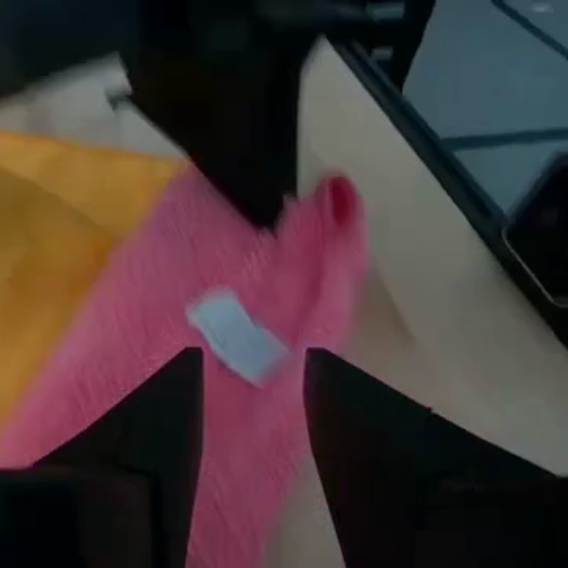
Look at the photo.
### What's the offset between my fingertips and the pink towel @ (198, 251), per axis of my own frame? Measure in centimetres.
It's 2cm left, 0cm up and 9cm forward.

### How far forward is the white sewn care label @ (246, 346), measured from the fingertips along where the gripper points? Measure in centimetres.
About 6cm.

